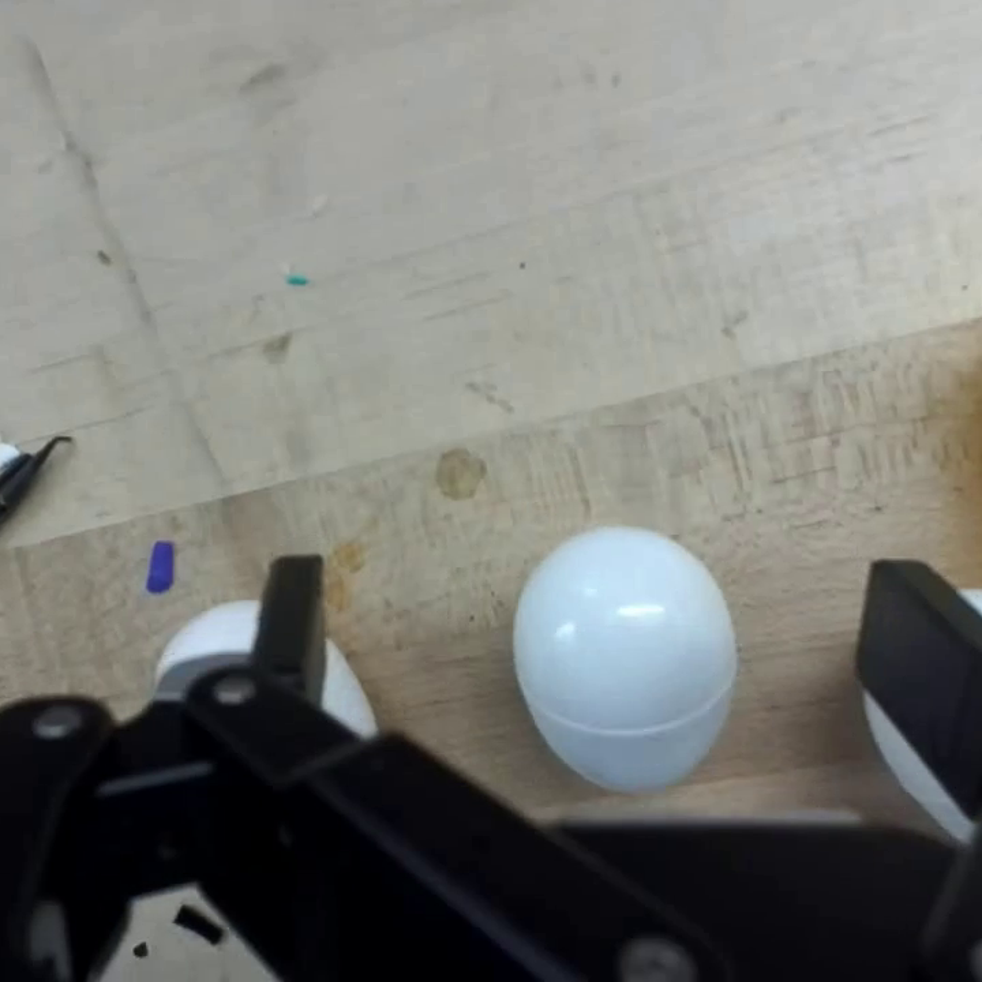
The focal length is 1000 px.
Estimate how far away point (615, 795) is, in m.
0.244
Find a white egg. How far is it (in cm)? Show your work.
Position in the image: (625, 658)
Edge pixels: (520, 691), (733, 627)
Size in pixels = √((733 − 520)² + (691 − 627)²) = 222 px
True size ≈ 4.3 cm
Distance from the camera = focal length × true size / size in pixels = 1000 × 4.3 / 222 = 19.4 cm
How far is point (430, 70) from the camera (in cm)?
23.1
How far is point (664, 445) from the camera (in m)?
0.231
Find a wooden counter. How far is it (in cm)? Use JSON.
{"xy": [649, 246], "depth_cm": 22.6}
